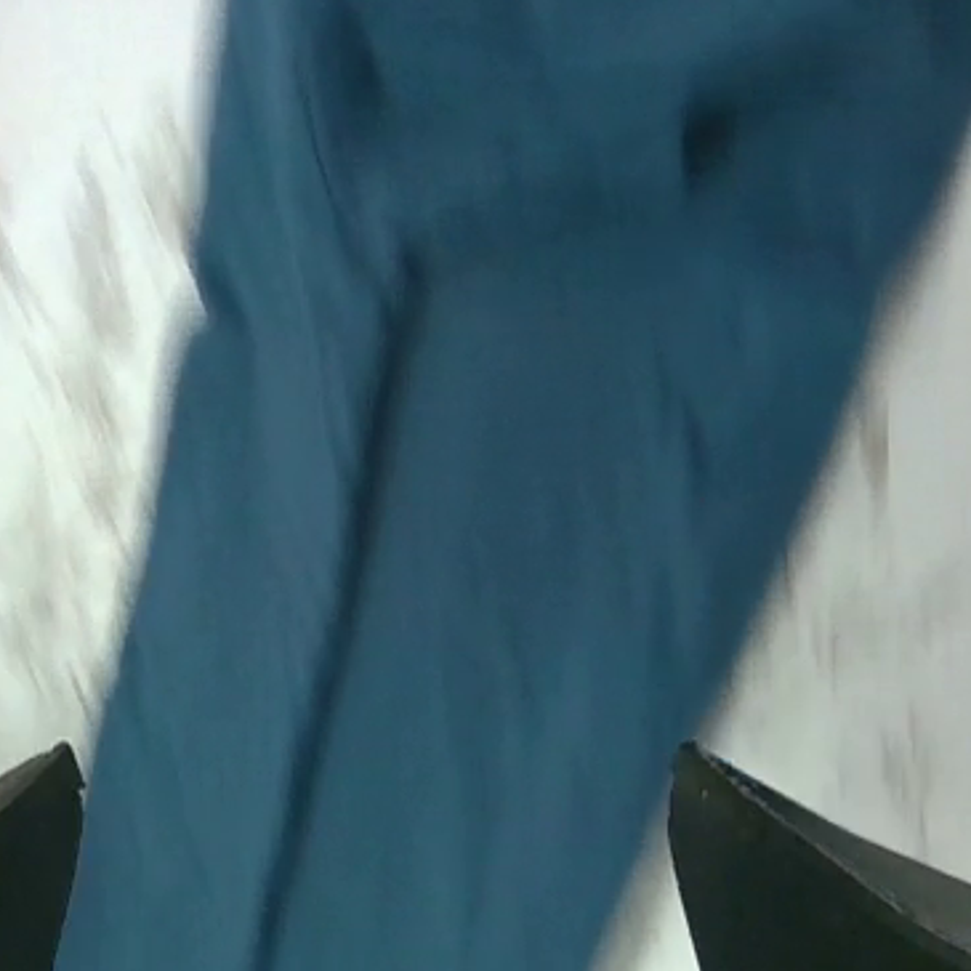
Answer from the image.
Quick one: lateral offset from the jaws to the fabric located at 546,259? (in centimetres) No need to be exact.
right by 5 centimetres
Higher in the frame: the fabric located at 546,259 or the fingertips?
the fabric located at 546,259
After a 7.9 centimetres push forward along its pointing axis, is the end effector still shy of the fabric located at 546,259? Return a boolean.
true
